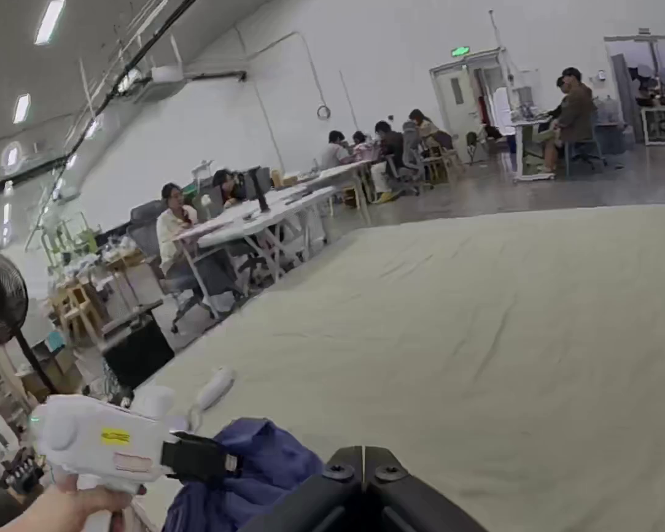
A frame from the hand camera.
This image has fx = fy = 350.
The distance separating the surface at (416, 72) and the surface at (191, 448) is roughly 757 centimeters.
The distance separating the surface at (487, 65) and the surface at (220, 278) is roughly 625 centimeters.
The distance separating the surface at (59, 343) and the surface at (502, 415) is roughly 330 centimeters.
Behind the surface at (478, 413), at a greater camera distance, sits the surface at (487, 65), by 517 centimeters.
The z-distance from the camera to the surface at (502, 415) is 43 centimeters.
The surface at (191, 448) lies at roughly 31 centimeters from the camera.
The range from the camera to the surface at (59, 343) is 239 centimeters.
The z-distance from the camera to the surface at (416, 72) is 637 centimeters.
